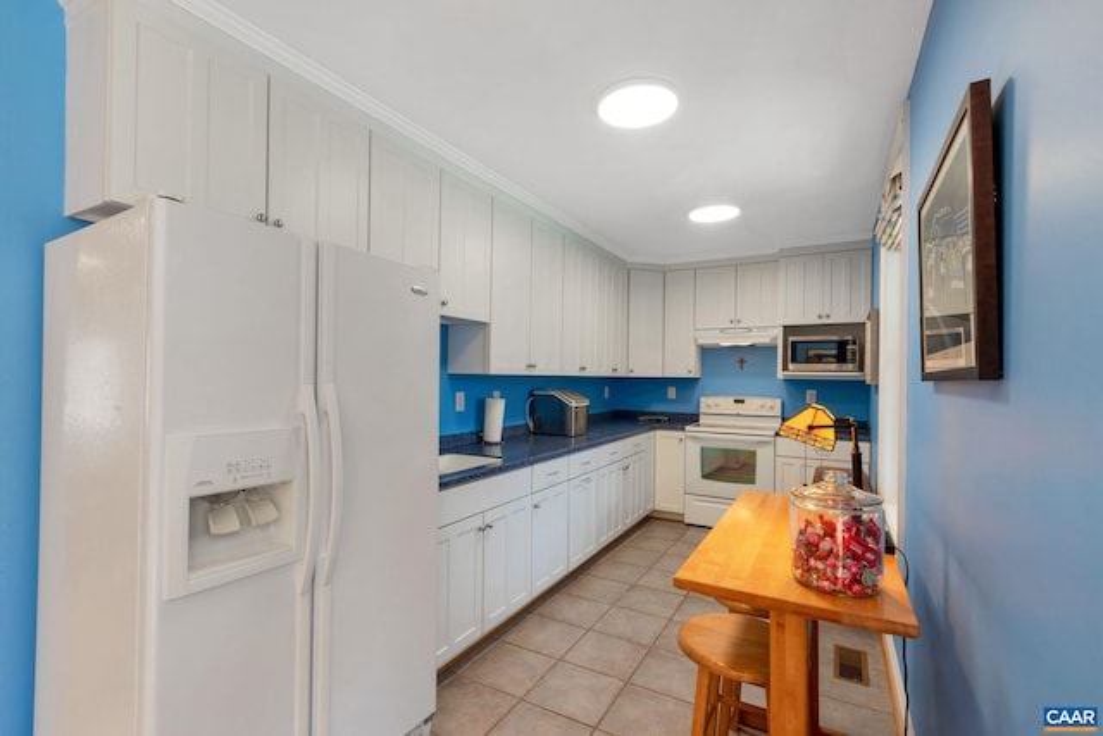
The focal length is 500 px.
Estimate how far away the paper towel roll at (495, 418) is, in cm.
319.1
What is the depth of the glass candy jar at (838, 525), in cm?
123.2
